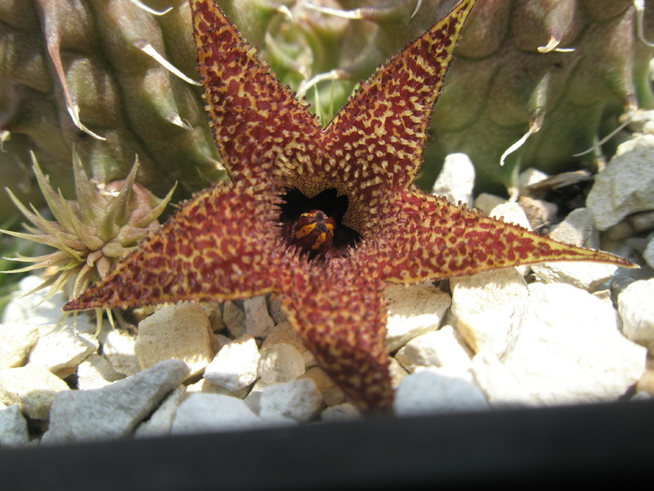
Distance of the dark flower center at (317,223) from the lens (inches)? The depth is 2.1 in.
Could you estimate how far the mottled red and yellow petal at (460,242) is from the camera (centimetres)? Roughly 4.8 cm.
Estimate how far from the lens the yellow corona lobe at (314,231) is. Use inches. Around 2.1 in.
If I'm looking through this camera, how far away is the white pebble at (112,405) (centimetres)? 4.6 cm.
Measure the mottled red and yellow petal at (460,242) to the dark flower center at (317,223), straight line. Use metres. Just about 0.012 m.
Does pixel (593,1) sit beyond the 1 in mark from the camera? Yes
